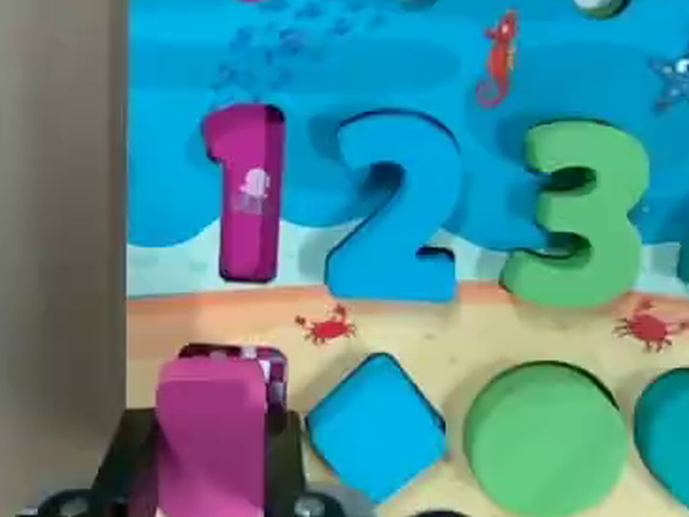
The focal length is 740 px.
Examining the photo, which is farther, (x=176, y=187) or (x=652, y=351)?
(x=652, y=351)

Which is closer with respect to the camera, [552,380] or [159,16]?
[159,16]

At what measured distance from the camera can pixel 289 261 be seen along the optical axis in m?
0.168

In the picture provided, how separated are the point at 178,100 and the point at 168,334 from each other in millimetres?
54

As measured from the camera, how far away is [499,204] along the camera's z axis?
170 mm

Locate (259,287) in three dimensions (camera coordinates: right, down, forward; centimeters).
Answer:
(-2.0, 0.7, 16.9)

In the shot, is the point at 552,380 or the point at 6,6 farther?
the point at 552,380

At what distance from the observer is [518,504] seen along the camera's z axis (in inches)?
7.19

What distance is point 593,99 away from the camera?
0.544 feet

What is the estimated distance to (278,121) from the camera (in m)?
0.161

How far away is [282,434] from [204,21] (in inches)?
3.43

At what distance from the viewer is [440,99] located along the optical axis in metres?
0.162

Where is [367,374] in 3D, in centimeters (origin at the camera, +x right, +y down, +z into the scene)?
(0.5, 2.7, 17.3)

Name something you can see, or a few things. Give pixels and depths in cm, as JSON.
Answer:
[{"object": "blue diamond", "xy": [380, 431], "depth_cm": 17.5}, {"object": "green circle", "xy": [546, 442], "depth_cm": 17.9}]

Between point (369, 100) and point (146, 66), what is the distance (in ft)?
0.162

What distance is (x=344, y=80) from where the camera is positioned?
0.523ft

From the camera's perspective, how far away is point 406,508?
0.185 meters

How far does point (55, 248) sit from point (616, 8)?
13.7 centimetres
